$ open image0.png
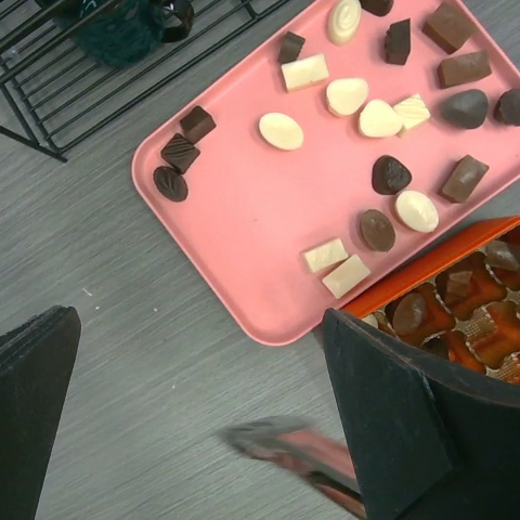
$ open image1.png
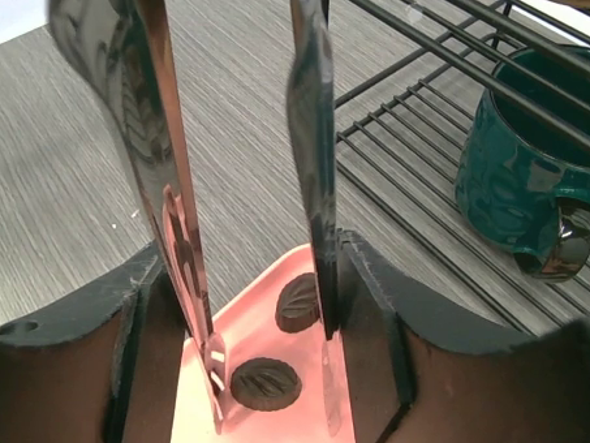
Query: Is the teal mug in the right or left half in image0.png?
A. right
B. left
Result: B. left
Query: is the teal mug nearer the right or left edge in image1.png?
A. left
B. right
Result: B. right
